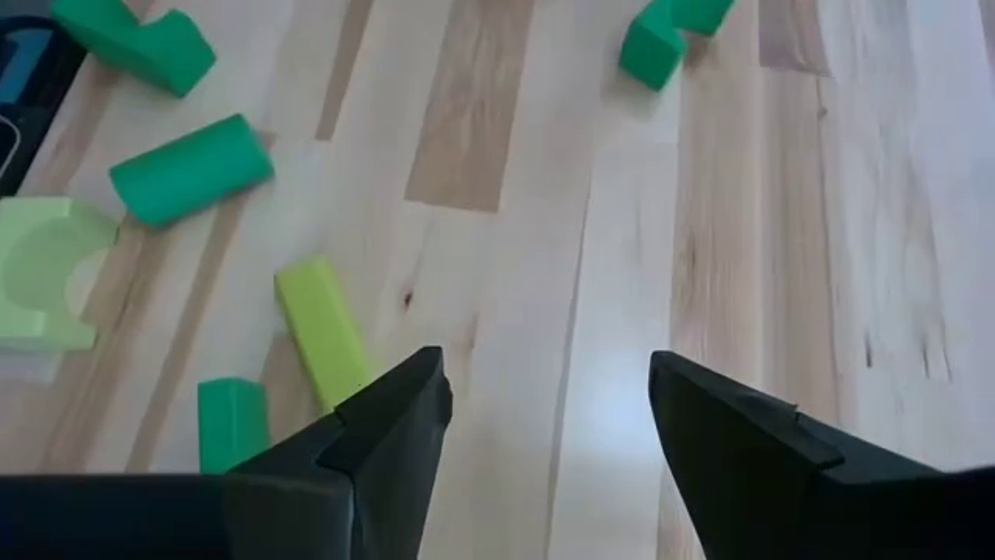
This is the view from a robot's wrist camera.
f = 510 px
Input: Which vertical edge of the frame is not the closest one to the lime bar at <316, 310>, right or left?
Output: right
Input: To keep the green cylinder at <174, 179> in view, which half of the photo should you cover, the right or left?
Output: right
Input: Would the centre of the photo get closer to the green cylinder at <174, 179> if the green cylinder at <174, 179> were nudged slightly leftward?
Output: no
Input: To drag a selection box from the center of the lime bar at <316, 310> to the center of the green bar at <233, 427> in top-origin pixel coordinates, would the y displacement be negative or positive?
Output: positive
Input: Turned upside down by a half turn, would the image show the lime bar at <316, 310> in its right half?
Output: yes
